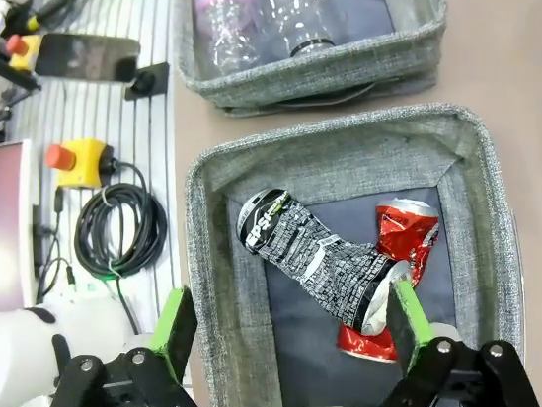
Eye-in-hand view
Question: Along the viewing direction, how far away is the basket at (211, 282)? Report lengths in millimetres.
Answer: about 260 mm

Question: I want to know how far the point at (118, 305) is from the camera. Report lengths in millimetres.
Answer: about 474 mm

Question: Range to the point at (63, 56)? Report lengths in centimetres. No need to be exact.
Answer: about 43 cm

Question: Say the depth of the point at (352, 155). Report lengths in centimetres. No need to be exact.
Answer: about 30 cm

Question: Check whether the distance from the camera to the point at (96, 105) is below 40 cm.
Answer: no

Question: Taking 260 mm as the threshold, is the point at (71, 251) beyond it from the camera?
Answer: yes

